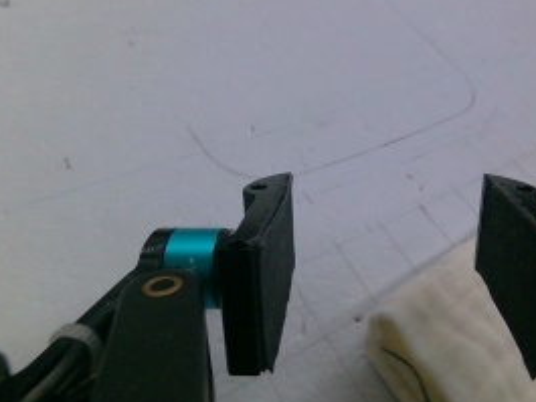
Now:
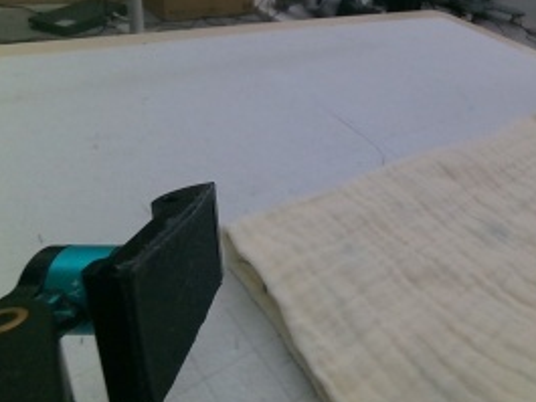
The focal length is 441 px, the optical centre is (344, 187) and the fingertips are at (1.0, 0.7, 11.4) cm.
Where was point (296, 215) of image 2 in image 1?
[375, 164]
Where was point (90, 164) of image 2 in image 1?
[125, 68]
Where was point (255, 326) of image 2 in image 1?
[329, 310]
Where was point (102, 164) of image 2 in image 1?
[140, 69]
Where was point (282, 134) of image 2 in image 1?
[352, 47]
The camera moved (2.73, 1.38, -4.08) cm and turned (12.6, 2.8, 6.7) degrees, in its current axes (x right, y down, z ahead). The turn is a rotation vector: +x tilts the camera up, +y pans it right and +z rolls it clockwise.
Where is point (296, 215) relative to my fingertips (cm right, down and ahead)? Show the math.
Match in image 1: (375, 164)
Lens distortion: small
With the camera's turn undone = (375, 164) rotated by (-12.6, -2.8, -6.7) degrees = (356, 259)
Disparity in x = 356 - 296 = 60 px
Pixels from centre = 356 - 344 = 12 px
Depth = (focal length * move right - pixels from centre * move ahead) / disparity = (441 * 2.73 - 12 * (-4.08)) / 60 = (1203.93 - (-48.96)) / 60 = 1252.89 / 60 = 20.9 cm
Right of the camera = (x - centre x) * depth / focal length = (296 - 344) * 20.9 / 441 = -2.3 cm
Down from the camera = (y - centre y) * depth / focal length = (215 - 187) * 20.9 / 441 = 1.3 cm
Offset = (right, down, depth) - fingertips = (-2.3, 1.3, 20.9) - (1.0, 0.7, 11.4) = (-3.3, 0.6, 9.5) cm
Between the fingers? no
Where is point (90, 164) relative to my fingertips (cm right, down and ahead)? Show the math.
Match in image 1: (125, 68)
Lens distortion: small
With the camera's turn undone = (125, 68) rotated by (-12.6, -2.8, -6.7) degrees = (97, 193)
Disparity in y = 193 - 164 = 29 px
Pixels from centre = 193 - 187 = 6 px
Depth = (focal length * move down - pixels from centre * move ahead) / disparity = (441 * 1.38 - 6 * (-4.08)) / 29 = (608.58 - (-24.48)) / 29 = 633.06 / 29 = 21.8 cm
Right of the camera = (x - centre x) * depth / focal length = (90 - 344) * 21.8 / 441 = -12.6 cm
Down from the camera = (y - centre y) * depth / focal length = (164 - 187) * 21.8 / 441 = -1.1 cm
Offset = (right, down, depth) - fingertips = (-12.6, -1.1, 21.8) - (1.0, 0.7, 11.4) = (-13.6, -1.8, 10.4) cm
Between the fingers? no
